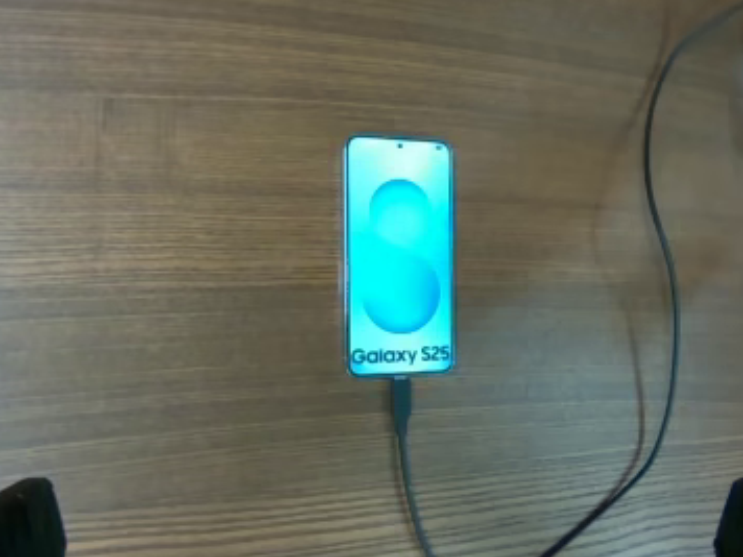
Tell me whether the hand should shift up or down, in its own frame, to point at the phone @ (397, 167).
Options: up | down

down

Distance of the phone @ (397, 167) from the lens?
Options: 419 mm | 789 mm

419 mm

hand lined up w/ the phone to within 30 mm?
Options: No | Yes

No

